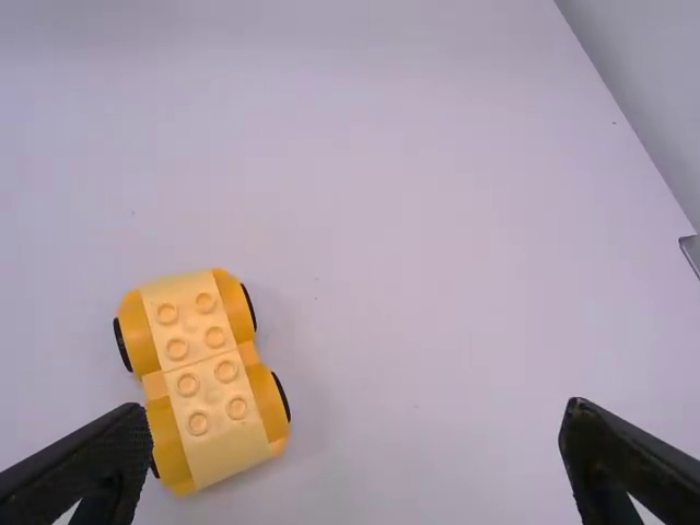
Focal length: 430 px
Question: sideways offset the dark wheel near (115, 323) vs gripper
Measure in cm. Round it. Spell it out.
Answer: Eleven centimetres left

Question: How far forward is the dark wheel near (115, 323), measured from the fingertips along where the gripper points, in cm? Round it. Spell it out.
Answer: Nine centimetres

